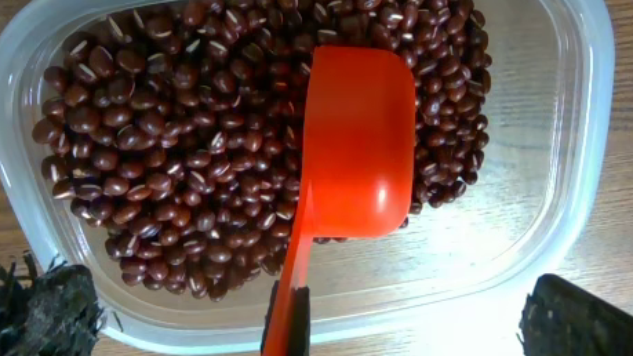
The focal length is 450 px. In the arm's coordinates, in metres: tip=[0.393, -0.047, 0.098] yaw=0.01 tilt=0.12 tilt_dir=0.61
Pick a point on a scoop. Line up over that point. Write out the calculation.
Scoop: at (356, 182)
Going straight down, the gripper lands at: (306, 216)
Gap right in the image ~ 0.013 m
Gap up in the image ~ 0.011 m
Image right, in the arm's axes = (cos(yaw), sin(yaw)) = (cos(0.01), sin(0.01)) = (1.000, 0.010)
Image up, in the arm's axes = (-sin(yaw), cos(yaw)) = (-0.010, 1.000)
Move = gap right * image right + gap up * image up = 0.013 * (1.000, 0.010) + 0.011 * (-0.010, 1.000) = (0.013, 0.011) m
Target = tip + move = (0.393, -0.047) + (0.013, 0.011) = (0.406, -0.036) m
Length of the move = sqrt(0.013**2 + 0.011**2) = 0.017 m
Lined up before the move (within 0.02 m)? 0.017 < 0.02, so yes
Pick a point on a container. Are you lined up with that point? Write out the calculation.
Container: at (484, 247)
Going straight down, the gripper lands at: (306, 216)
Gap right in the image ~ 0.096 m
Gap up in the image ~ -0.071 m
Image right, in the arm's axes = (cos(yaw), sin(yaw)) = (cos(0.01), sin(0.01)) = (1.000, 0.010)
Image up, in the arm's axes = (-sin(yaw), cos(yaw)) = (-0.010, 1.000)
Move = gap right * image right + gap up * image up = 0.096 * (1.000, 0.010) + (-0.071) * (-0.010, 1.000) = (0.097, -0.070) m
Target = tip + move = (0.393, -0.047) + (0.097, -0.070) = (0.490, -0.117) m
Length of the move = sqrt(0.097**2 + (-0.070)**2) = 0.120 m
Lined up (within 0.02 m)? 0.120 >= 0.02, so no
